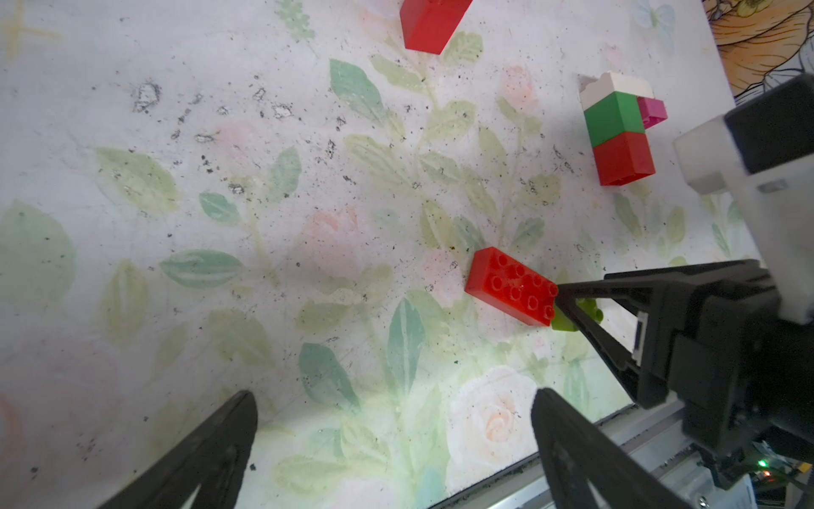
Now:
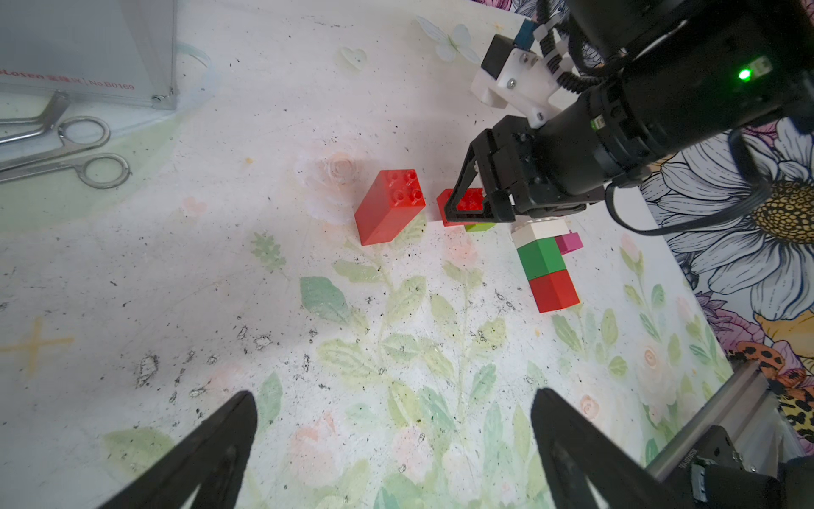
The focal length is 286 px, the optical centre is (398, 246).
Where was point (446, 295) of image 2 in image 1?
[497, 132]
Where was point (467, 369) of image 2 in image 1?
[512, 215]
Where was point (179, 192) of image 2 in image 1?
out of view
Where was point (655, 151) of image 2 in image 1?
moved
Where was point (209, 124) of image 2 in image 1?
out of view
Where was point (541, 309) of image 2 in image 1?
[603, 181]
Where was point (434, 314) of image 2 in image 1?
[481, 147]
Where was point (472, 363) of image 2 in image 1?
[519, 211]
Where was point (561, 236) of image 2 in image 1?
[644, 100]
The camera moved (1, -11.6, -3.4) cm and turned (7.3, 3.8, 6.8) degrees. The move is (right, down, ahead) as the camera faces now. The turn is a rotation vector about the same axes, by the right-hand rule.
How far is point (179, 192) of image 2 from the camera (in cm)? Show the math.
Same point in image 1: out of view, so can't triangulate
Depth by eye ≈ 23.1 cm
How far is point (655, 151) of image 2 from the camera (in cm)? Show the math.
Same point in image 1: it moved, so can't triangulate
Depth by eye ≈ 16.3 cm
